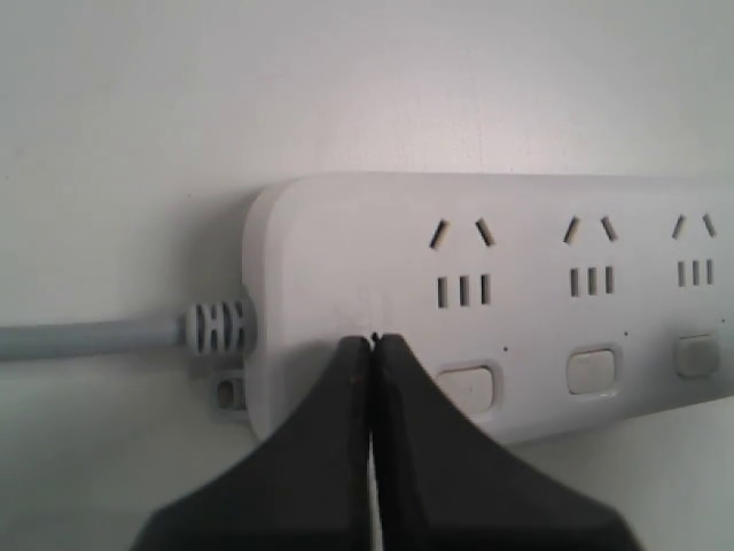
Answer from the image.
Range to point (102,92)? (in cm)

13 centimetres.

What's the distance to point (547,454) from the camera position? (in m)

0.19 metres.

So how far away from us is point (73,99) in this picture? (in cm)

13 centimetres.

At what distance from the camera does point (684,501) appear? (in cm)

22 centimetres.

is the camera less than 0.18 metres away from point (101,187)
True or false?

True.

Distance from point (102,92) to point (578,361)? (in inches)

5 inches.

